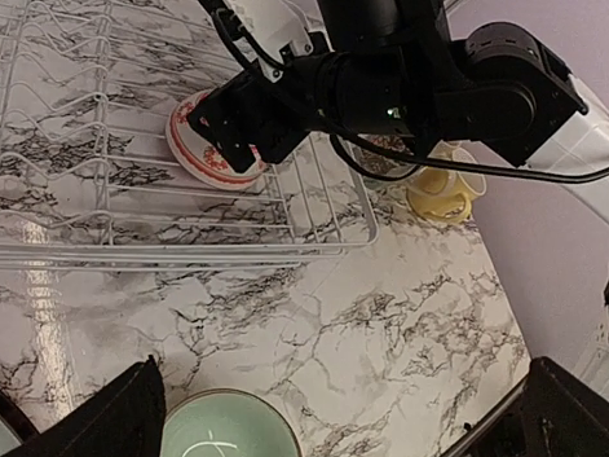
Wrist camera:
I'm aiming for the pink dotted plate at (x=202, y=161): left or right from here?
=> left
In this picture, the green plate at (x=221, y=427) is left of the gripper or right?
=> left
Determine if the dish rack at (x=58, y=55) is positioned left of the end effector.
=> yes
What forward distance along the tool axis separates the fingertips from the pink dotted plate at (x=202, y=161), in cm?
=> 30.4
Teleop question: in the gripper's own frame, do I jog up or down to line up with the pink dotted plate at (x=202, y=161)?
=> down
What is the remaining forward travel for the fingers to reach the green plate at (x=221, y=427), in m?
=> 0.105
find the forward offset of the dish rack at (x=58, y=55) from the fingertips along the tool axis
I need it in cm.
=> 33.0
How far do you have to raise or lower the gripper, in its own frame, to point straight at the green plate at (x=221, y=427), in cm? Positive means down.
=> 20.2
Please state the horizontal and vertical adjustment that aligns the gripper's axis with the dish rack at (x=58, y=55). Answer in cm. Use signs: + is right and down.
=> -29.2, -3.1
